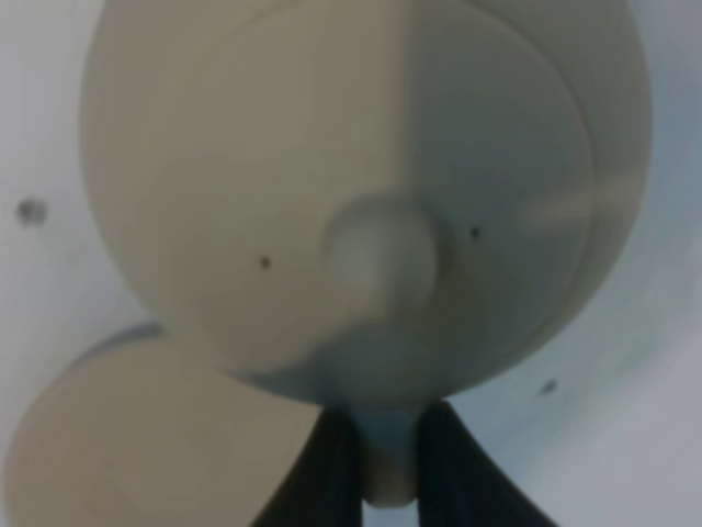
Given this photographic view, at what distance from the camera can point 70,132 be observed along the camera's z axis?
20.3 centimetres

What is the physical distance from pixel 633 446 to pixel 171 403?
210 millimetres

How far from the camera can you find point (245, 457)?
253mm

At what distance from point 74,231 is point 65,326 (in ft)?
0.11

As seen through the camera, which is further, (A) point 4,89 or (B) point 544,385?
(B) point 544,385

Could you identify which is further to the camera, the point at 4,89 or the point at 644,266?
the point at 644,266

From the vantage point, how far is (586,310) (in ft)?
0.91

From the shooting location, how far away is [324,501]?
0.09 metres

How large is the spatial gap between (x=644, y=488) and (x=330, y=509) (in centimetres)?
28.8

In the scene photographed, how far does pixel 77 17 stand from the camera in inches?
7.62

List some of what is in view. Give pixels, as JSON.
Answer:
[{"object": "teapot", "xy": [362, 187]}]

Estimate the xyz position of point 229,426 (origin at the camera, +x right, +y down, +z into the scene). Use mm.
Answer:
(-45, 59, 246)

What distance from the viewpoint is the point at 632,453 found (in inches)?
12.30

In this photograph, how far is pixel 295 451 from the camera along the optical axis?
0.845ft

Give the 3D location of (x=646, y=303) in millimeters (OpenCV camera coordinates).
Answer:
(124, 16, 285)

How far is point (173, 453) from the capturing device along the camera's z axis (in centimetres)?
24.3

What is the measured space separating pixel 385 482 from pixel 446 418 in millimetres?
14

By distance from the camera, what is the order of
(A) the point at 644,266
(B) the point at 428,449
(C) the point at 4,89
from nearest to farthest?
(B) the point at 428,449 < (C) the point at 4,89 < (A) the point at 644,266
